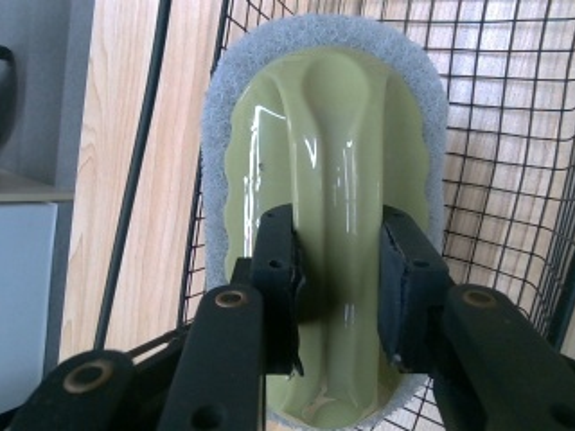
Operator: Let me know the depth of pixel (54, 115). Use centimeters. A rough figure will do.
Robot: Somewhere near 140 cm.
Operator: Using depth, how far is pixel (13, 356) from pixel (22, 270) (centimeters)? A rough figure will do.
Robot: Approximately 29 cm.
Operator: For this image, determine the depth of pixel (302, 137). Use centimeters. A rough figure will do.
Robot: Pixel (302, 137) sits about 9 cm away.
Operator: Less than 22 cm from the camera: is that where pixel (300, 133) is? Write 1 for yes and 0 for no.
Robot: 1
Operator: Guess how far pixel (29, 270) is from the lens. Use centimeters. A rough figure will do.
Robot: 125 cm.
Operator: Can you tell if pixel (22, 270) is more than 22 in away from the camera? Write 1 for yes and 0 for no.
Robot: 1
